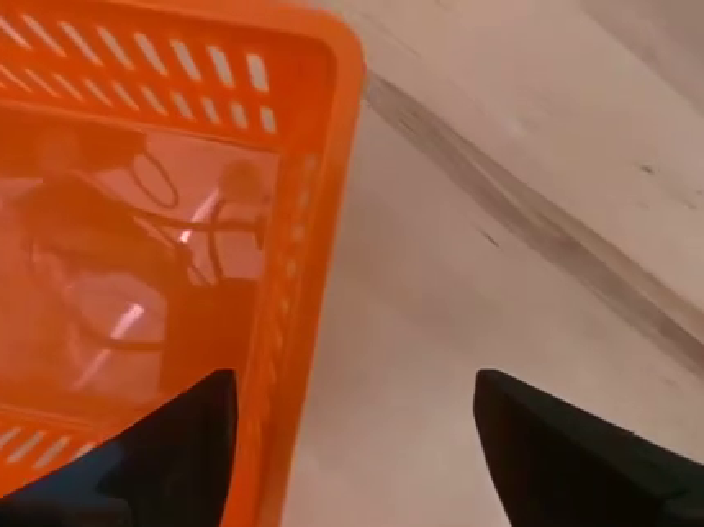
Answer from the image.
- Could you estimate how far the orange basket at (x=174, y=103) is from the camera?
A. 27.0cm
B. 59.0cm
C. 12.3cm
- C
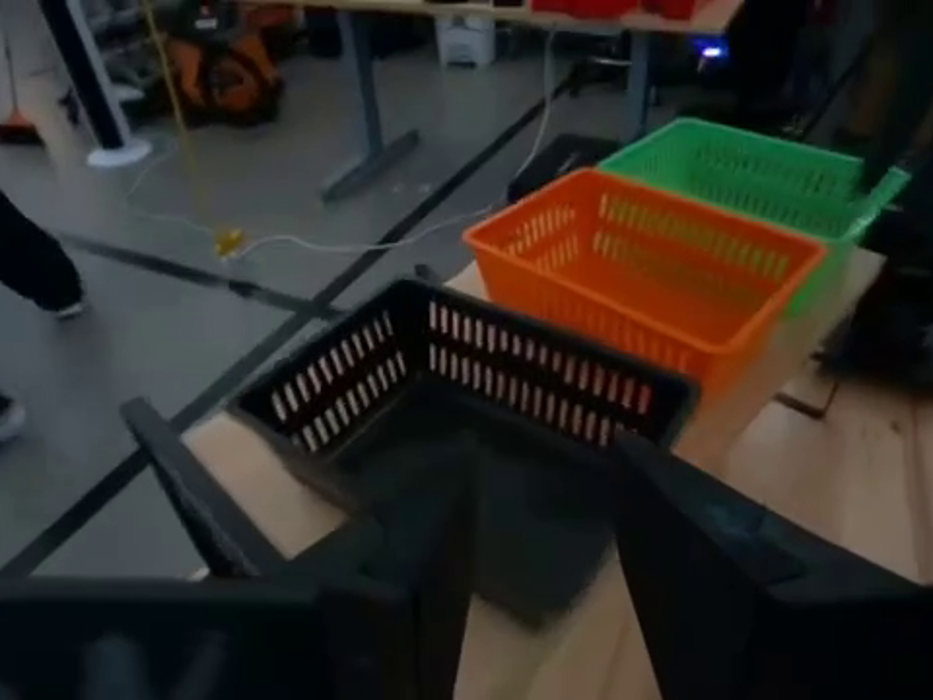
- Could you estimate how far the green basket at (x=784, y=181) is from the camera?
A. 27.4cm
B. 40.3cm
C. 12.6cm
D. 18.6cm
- B
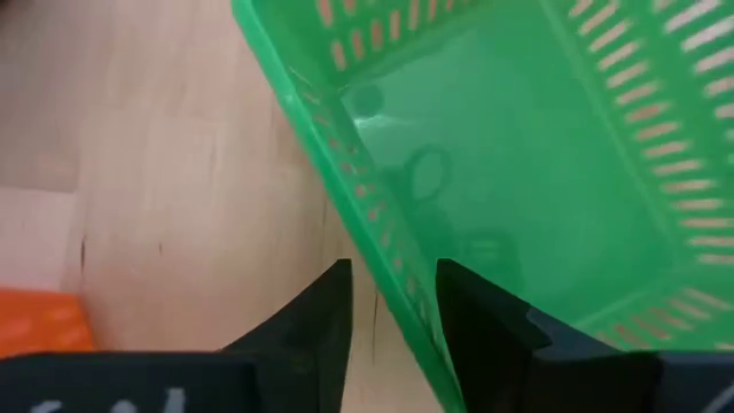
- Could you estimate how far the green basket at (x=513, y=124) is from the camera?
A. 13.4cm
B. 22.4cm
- A
